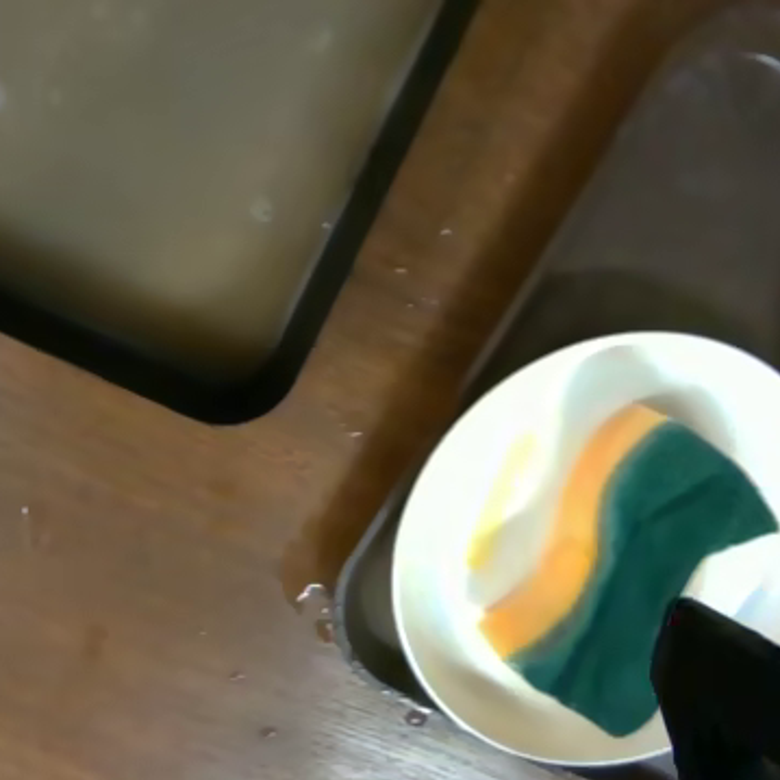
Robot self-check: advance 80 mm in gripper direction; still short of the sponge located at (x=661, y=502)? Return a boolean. True
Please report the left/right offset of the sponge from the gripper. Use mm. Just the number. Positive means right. 129
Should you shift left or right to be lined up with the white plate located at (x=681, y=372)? right
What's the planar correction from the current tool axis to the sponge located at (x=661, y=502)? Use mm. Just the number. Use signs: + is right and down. 129, 78
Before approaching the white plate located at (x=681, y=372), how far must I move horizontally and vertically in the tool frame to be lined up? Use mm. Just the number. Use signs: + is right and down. 146, 42
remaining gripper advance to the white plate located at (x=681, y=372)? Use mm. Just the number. 182
